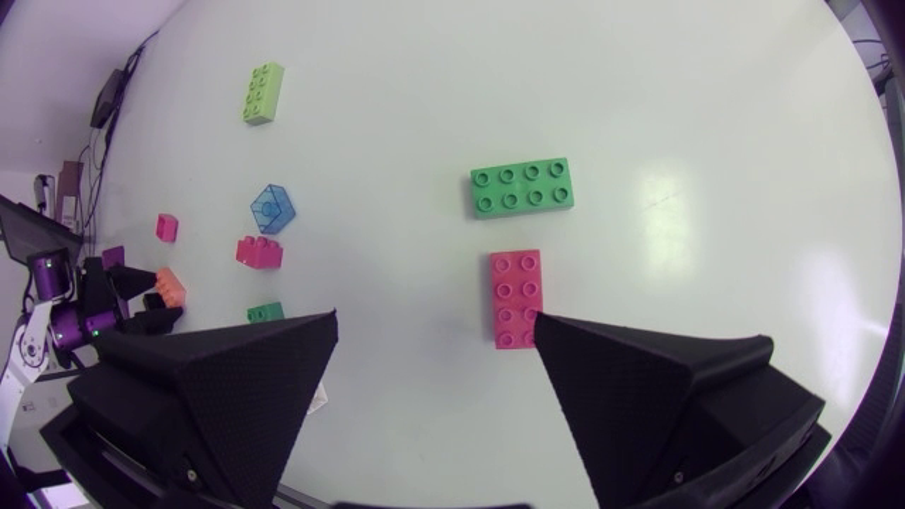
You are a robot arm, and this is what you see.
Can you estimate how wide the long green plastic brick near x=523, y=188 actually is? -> 3.0 cm.
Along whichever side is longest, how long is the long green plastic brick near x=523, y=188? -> 6.3 cm.
